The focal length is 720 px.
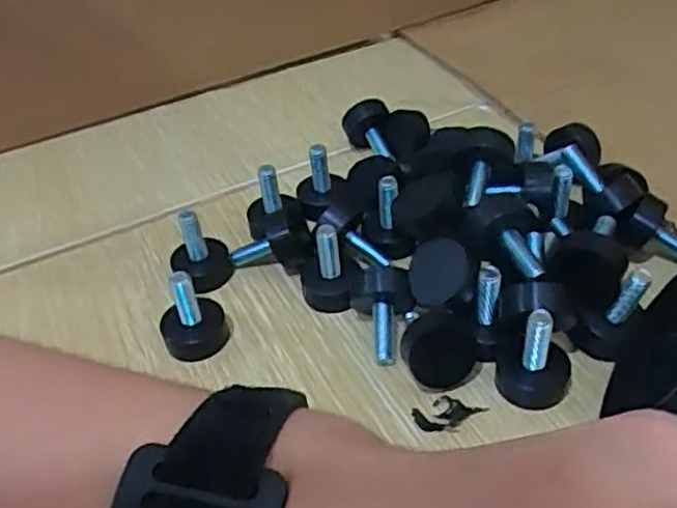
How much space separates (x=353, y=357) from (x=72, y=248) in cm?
14.5

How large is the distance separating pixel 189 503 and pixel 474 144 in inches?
7.44

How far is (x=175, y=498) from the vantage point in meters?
0.150

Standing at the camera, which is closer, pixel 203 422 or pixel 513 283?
pixel 203 422

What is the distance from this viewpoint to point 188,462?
0.513 feet

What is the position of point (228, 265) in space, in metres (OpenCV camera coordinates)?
(-0.047, 0.005, 0.305)

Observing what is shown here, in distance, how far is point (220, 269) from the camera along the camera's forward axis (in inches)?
11.88

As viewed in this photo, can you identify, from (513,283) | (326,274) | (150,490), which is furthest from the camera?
(326,274)

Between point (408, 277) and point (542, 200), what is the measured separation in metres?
0.073

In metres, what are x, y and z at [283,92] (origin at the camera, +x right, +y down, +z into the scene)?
(-0.033, -0.097, 0.431)

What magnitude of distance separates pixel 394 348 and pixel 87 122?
24.5cm

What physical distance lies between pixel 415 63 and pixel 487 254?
0.221 m

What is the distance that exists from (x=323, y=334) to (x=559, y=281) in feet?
0.295

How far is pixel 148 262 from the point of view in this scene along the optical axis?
1.041ft

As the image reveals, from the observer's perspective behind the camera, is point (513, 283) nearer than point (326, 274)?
Yes

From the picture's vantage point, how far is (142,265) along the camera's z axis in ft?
1.038

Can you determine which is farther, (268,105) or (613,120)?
(268,105)

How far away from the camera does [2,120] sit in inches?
15.22

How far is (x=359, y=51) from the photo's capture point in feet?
1.499

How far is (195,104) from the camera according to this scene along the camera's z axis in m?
0.428

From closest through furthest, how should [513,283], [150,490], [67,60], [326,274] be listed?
[150,490] → [513,283] → [326,274] → [67,60]

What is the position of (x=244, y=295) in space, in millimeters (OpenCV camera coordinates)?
(-39, 17, 296)

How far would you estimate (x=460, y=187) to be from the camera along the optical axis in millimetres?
291
